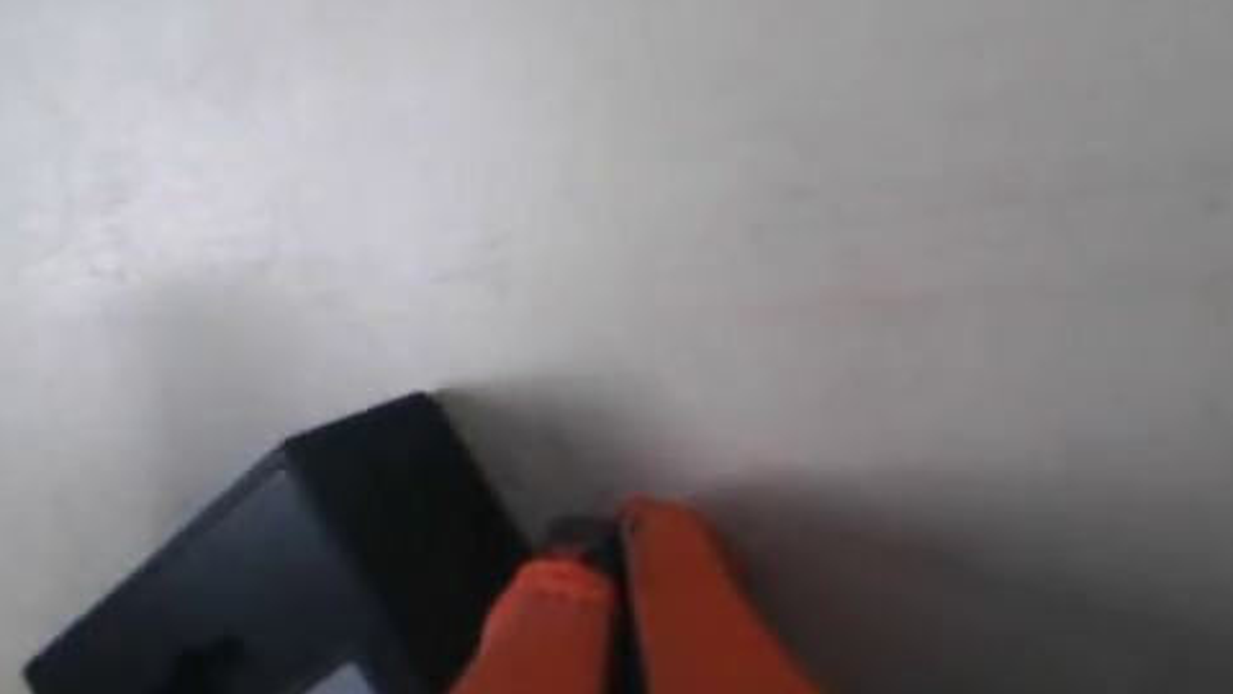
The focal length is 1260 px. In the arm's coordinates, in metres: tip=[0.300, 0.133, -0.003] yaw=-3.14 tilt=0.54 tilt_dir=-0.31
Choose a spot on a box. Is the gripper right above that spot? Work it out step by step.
Box: at (271, 638)
Where the gripper would land: (699, 567)
Error right in the picture ~ -0.029 m
Error up in the picture ~ -0.002 m
Picture right, in the arm's axes = (cos(yaw), sin(yaw)) = (cos(-3.14), sin(-3.14)) = (-1.000, -0.002)
Picture up, in the arm's axes = (-sin(yaw), cos(yaw)) = (0.002, -1.000)
Move = error right * picture right + error up * picture up = -0.029 * (-1.000, -0.002) + (-0.002) * (0.002, -1.000) = (0.029, 0.002) m
Target = tip + move = (0.300, 0.133) + (0.029, 0.002) = (0.329, 0.135) m
Distance to move = sqrt(0.029**2 + 0.002**2) = 0.029 m
Lined up (within 0.02 m)? 0.029 >= 0.02, so no
